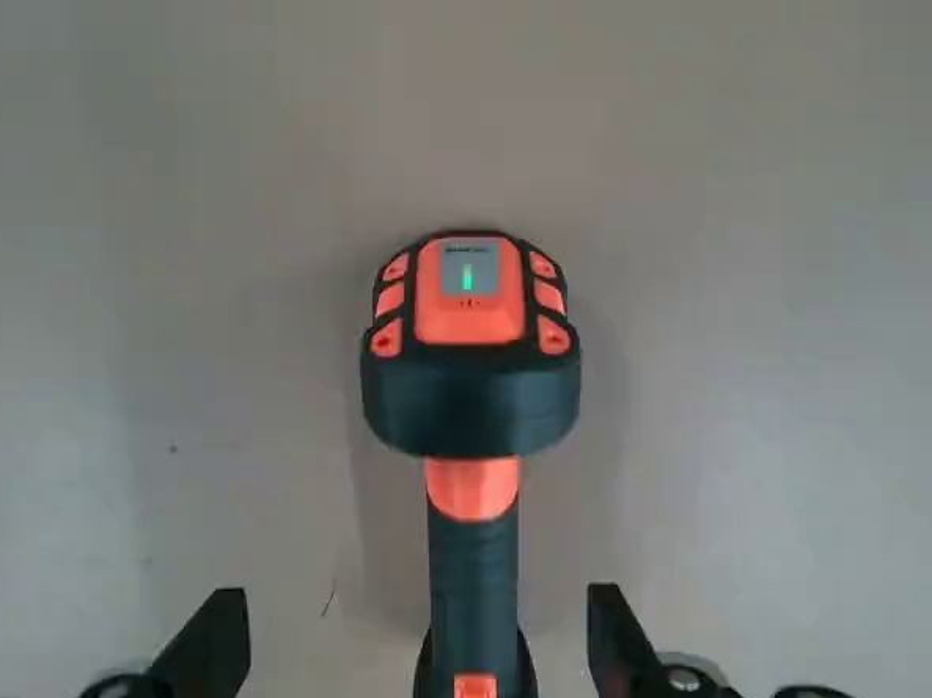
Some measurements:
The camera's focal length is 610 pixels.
How far does the hand have to reach forward to get level with the scanner @ (472, 409) (centimeters)?
2.2
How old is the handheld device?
I can't tell its age from the photo.
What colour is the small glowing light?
The small glowing light is green.
Align with the scanner @ (472, 409): left or right?
right
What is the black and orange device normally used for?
Scanning barcodes
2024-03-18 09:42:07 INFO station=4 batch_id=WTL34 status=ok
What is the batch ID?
The batch ID is WTL34.
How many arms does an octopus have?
An octopus has eight arms.
